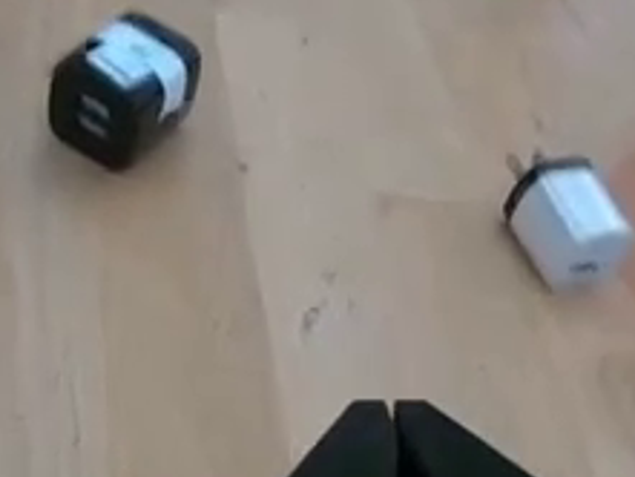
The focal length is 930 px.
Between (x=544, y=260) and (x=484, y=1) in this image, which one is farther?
(x=484, y=1)

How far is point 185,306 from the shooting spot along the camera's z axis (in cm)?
27.0

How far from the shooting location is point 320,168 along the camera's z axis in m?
0.328

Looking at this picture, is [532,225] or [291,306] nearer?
[291,306]

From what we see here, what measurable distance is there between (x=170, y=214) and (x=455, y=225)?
4.00 inches

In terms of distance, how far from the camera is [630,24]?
18.57 inches

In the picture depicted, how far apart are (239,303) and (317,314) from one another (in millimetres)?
24

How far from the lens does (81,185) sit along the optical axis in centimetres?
28.9

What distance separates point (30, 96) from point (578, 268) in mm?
193

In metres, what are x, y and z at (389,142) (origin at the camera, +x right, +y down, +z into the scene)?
(0.026, -0.035, 0.350)

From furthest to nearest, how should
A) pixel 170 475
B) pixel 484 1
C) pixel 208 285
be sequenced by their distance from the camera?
pixel 484 1 > pixel 208 285 > pixel 170 475

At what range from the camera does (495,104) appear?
1.276ft

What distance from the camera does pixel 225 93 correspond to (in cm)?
34.1

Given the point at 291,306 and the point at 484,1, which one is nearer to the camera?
the point at 291,306

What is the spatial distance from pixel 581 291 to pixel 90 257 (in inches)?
6.64

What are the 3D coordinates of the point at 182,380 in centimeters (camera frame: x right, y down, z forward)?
(-3.7, 3.9, 25.2)

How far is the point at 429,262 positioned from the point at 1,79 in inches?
6.13

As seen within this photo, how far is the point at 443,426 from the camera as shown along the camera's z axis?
0.094 meters

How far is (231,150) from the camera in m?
0.321

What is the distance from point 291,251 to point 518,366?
80 millimetres

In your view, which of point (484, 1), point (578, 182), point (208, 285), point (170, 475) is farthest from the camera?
point (484, 1)

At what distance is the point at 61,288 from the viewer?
260 mm

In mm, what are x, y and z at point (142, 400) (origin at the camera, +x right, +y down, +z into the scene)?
(-47, 43, 244)
